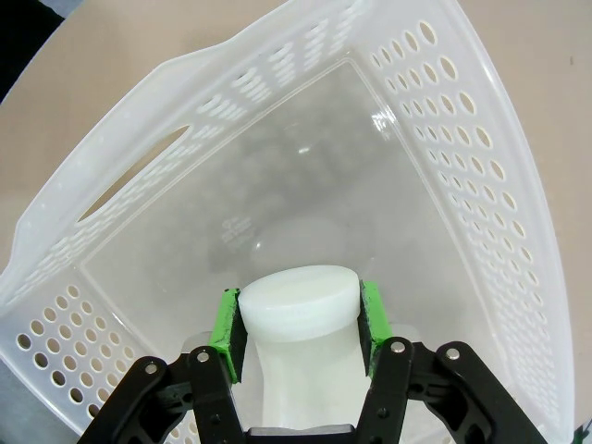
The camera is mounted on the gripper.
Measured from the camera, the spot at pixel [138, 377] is 0.091 m away.
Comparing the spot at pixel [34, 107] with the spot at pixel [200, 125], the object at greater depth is the spot at pixel [34, 107].
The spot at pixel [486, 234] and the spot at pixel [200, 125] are 0.128 m apart.
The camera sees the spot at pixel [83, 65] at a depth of 0.125 m.
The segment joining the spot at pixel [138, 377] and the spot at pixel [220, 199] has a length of 0.089 m.
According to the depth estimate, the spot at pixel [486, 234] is 0.137 m from the camera.
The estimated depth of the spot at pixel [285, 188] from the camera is 0.154 m.
